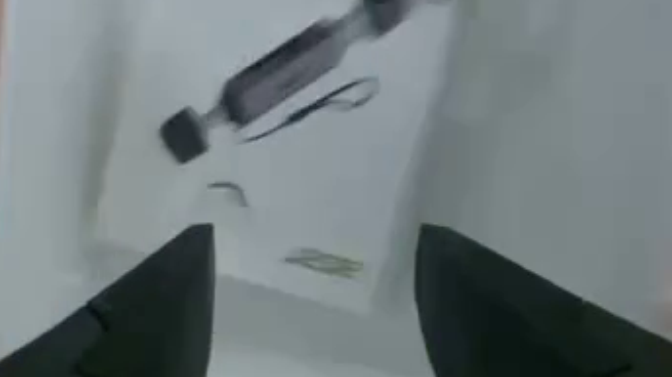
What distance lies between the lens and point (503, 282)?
8.6 centimetres

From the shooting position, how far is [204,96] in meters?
0.188

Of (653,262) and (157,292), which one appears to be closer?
(157,292)

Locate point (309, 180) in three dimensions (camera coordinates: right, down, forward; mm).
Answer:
(-8, -2, 190)

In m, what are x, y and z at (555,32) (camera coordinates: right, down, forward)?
(0.060, -0.044, 0.181)

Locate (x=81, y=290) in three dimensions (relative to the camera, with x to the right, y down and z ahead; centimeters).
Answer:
(-7.8, 3.1, 18.8)

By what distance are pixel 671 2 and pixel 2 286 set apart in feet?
0.628

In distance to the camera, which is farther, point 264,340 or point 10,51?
point 264,340

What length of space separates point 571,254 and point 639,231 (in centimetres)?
2.0

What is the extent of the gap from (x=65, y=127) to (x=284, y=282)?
0.078 m

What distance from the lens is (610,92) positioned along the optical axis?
0.186 m

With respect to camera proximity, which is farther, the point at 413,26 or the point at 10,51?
the point at 413,26

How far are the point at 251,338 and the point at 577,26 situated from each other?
0.133 meters

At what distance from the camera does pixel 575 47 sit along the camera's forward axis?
7.18 inches

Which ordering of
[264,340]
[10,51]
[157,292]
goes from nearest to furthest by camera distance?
[157,292] < [10,51] < [264,340]

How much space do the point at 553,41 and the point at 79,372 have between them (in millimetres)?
160

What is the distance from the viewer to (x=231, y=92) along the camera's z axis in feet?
0.615

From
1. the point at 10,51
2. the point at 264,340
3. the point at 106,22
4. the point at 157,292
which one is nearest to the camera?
the point at 157,292

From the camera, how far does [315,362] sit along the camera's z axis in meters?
0.202

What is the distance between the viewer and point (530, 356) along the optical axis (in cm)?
7.5

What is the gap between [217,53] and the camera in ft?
0.611

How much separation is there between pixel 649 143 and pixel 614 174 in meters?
0.013

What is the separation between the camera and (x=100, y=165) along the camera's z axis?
0.190 m
